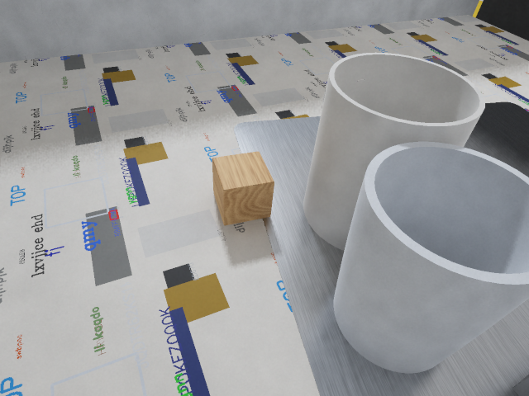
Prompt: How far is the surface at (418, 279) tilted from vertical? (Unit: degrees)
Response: 2 degrees

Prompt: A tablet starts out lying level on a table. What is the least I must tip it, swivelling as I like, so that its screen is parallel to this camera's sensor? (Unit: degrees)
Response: 46 degrees

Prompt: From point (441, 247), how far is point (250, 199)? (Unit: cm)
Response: 12.7 cm

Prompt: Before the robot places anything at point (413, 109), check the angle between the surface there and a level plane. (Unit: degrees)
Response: 90 degrees

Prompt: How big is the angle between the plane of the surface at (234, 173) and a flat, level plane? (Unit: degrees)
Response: 0 degrees

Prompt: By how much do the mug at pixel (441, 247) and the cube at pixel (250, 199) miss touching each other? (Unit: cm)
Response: 6.9 cm

